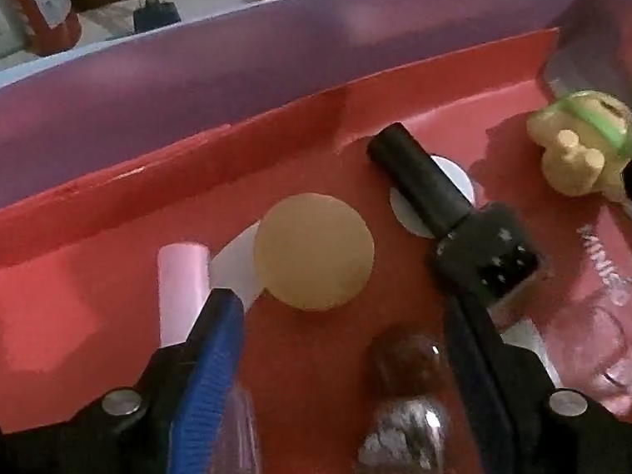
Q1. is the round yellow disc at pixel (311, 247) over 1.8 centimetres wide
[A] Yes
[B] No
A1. [A] Yes

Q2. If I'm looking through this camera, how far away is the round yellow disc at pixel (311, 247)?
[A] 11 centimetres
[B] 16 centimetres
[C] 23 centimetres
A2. [B] 16 centimetres

